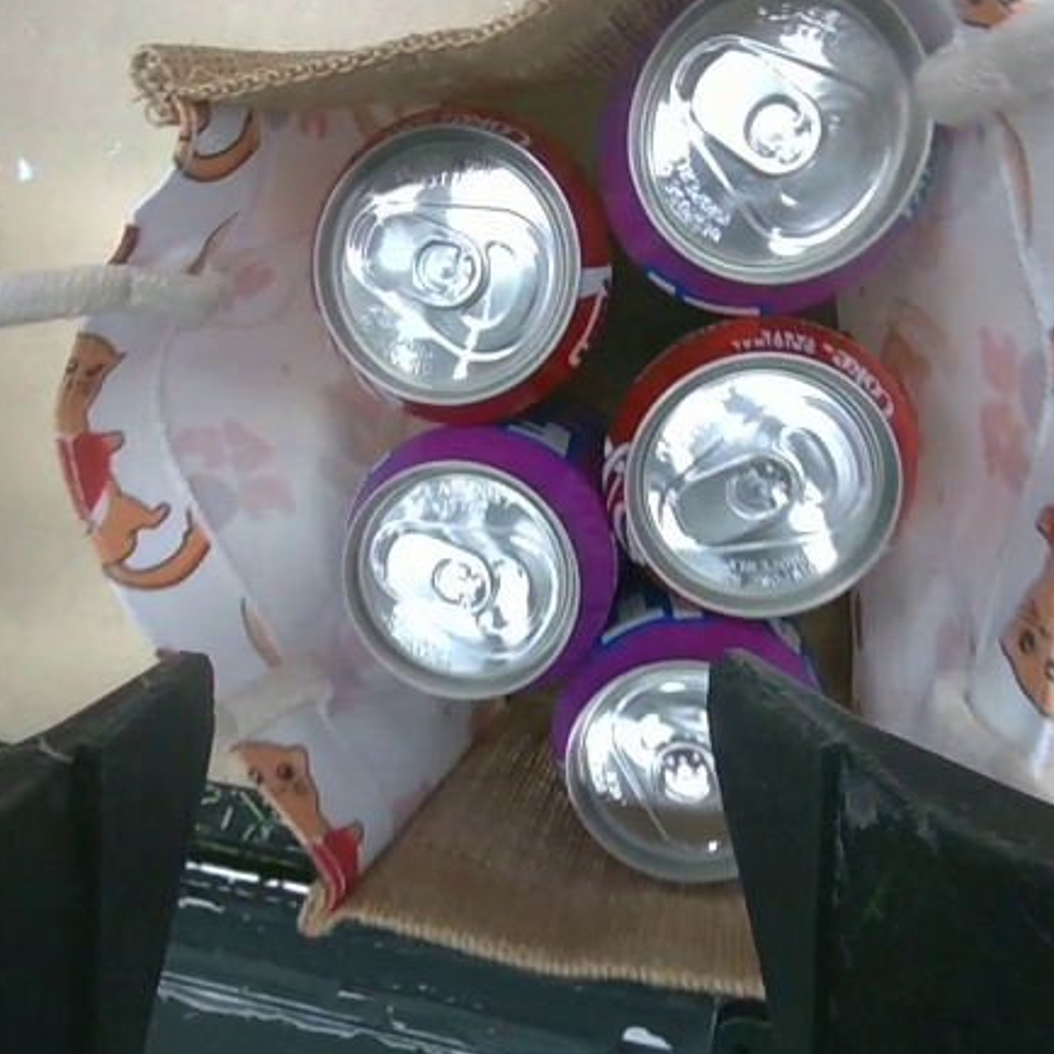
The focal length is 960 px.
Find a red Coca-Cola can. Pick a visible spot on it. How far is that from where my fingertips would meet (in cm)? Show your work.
Where the fingertips would meet: at (460, 672), depth ≈ 15.0 cm
Red Coca-Cola can: at (761, 443), depth ≈ 18.9 cm
Forward = object depth − fingertip depth = 18.9 − 15.0 = 3.9 cm
Right of the fingertips ≈ 5.9 cm
Down from the fingertips ≈ -4.1 cm
Straight-line distance = √(forward² + right² + down²) = √(3.9² + 5.9² + (-4.1)²) = 8.2 cm
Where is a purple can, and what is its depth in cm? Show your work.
Location: (482, 559)
Opposite edges: (342, 575), (612, 542)
Size in pixels = √((612 − 342)² + (575 − 542)²) = 272 px
Actual size ≈ 6.1 cm
Depth = focal length × actual size / size in pixels = 960 × 6.1 / 272 = 21.5 cm
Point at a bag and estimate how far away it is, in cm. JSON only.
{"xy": [217, 431], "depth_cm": 24.0}
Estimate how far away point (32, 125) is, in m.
0.328
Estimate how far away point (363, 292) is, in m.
0.193
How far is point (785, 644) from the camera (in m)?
0.216
